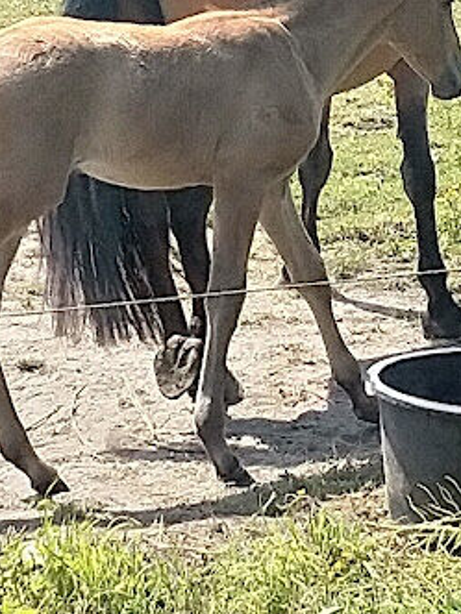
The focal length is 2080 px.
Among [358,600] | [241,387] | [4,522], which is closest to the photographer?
[358,600]

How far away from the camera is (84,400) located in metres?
6.20

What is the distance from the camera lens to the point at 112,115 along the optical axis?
17.4 ft

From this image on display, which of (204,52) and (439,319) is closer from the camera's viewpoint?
(204,52)

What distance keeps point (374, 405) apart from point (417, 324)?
1.02m

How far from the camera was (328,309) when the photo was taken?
19.8 feet

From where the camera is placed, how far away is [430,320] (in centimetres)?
688

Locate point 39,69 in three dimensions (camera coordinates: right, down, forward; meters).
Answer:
(-0.47, -0.59, 5.14)

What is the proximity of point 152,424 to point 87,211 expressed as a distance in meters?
0.64

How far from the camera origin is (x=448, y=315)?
685 cm

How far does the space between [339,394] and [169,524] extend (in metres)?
1.22

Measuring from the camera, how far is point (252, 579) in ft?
14.4

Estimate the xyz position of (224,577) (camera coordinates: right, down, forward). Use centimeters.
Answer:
(-1, 57, 445)

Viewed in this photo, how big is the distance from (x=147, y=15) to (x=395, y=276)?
4.23 ft

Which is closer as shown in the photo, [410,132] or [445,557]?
[445,557]

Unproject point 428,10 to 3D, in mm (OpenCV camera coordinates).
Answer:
(576, -864, 5992)

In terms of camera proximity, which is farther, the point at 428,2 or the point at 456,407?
the point at 428,2

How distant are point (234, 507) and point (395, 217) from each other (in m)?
2.68

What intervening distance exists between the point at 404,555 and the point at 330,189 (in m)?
3.78

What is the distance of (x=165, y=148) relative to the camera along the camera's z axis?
5.44m

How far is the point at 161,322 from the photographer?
619cm

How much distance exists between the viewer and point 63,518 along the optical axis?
17.0 ft

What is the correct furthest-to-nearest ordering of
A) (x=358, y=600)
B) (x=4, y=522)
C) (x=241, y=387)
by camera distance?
(x=241, y=387) > (x=4, y=522) > (x=358, y=600)
